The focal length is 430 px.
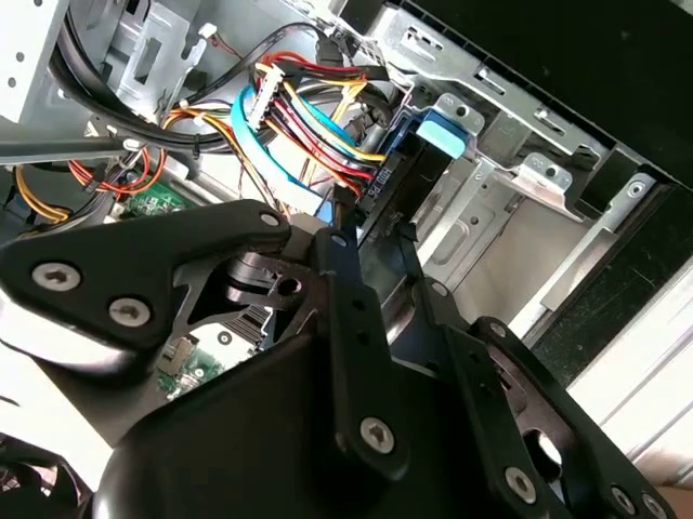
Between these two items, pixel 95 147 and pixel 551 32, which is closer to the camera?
pixel 551 32

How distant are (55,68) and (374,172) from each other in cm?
15.5

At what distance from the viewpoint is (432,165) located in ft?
0.515

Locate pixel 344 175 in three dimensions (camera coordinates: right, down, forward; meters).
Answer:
(0.000, -0.030, 0.156)

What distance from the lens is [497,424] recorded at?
0.077 meters

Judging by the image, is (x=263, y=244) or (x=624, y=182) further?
(x=624, y=182)

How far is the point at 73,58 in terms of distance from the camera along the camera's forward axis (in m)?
0.192

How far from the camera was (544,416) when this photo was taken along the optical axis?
9.9 centimetres

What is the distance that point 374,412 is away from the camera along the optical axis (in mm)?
68

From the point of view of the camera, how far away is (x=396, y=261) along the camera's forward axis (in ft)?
0.451

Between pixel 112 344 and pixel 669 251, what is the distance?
0.503 feet

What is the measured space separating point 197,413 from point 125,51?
0.321 metres

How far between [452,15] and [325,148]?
0.060 m

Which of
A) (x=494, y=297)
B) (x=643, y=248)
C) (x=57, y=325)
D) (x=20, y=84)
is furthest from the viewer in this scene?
(x=494, y=297)

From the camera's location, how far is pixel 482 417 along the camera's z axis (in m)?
0.077

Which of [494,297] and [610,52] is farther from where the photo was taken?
[494,297]

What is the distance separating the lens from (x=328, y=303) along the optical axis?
0.090m

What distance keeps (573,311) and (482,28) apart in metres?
0.094

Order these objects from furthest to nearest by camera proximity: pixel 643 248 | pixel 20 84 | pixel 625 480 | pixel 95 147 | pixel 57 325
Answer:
pixel 95 147 > pixel 20 84 > pixel 643 248 > pixel 625 480 > pixel 57 325

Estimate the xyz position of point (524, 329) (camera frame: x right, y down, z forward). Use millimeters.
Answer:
(64, 26, 152)

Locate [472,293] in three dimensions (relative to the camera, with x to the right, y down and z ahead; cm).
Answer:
(8.5, 2.4, 28.4)

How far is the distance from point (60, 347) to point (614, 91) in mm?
148

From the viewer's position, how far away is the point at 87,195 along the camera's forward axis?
33.8cm
